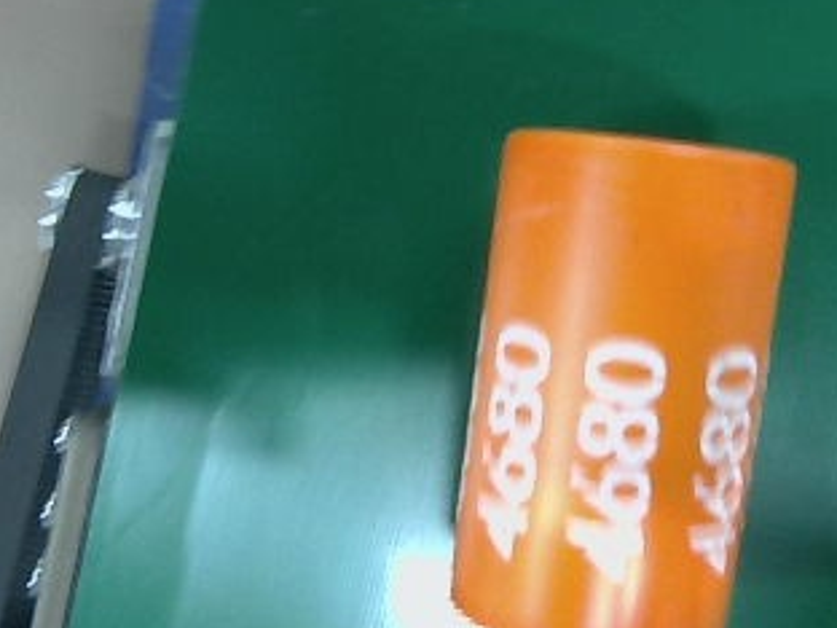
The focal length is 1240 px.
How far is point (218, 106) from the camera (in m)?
0.216
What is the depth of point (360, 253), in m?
0.220
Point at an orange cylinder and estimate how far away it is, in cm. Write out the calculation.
Pixel: (637, 248)
Edges: (475, 384), (756, 423)
Size in pixels = sqrt((756 - 475)**2 + (423 - 384)**2) = 284 px
Physical size ~ 4.2 cm
Distance = focal length * physical size / size in pixels = 1240 * 4.2 / 284 = 18.3 cm
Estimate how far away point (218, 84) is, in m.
0.216
